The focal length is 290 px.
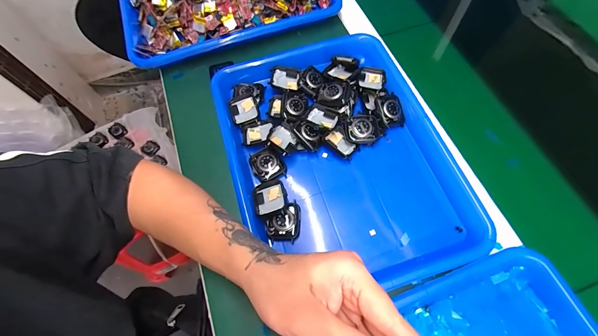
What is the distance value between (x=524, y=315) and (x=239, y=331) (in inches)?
11.11

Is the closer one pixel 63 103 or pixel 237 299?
pixel 237 299

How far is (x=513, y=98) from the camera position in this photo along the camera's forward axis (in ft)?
5.602

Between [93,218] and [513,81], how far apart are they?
7.009ft

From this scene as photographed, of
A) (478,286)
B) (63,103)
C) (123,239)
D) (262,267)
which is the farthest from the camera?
(63,103)

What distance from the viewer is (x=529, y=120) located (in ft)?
5.293

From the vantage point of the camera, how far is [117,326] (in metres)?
0.302

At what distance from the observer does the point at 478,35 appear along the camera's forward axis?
4.862ft

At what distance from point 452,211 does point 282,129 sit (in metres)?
0.226

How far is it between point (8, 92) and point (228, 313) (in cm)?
106.4

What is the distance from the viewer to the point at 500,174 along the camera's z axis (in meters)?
0.899

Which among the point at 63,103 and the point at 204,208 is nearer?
the point at 204,208

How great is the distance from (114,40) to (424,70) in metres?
0.814

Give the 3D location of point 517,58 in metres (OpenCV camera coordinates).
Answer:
(1.201, -0.600, 1.592)

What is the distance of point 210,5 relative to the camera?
1.443 ft

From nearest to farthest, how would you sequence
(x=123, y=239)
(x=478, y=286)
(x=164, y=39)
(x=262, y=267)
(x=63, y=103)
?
(x=262, y=267), (x=478, y=286), (x=123, y=239), (x=164, y=39), (x=63, y=103)

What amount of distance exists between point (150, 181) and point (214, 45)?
232mm

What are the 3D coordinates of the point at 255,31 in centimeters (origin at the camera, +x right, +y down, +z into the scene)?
(-6.5, -20.2, 43.0)

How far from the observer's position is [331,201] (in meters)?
0.346

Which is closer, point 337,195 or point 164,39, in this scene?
point 337,195

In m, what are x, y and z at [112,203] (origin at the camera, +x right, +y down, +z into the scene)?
(-0.189, 0.036, 0.295)

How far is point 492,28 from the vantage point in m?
1.431

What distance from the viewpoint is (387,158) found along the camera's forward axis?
0.369 metres
